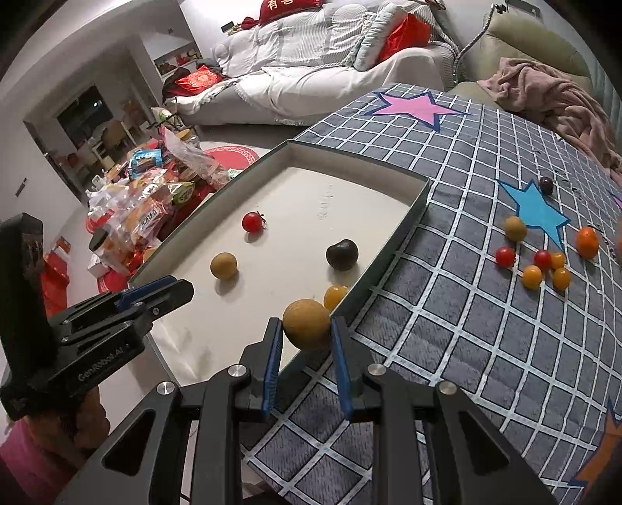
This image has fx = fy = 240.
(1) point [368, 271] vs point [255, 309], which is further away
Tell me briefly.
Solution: Of point [368, 271] and point [255, 309], the more remote from the camera is point [255, 309].
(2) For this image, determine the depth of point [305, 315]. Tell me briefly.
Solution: The distance from the camera to point [305, 315] is 11.3 cm.
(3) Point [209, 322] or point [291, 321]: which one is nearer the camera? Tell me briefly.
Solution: Between point [291, 321] and point [209, 322], the nearer to the camera turns out to be point [291, 321].
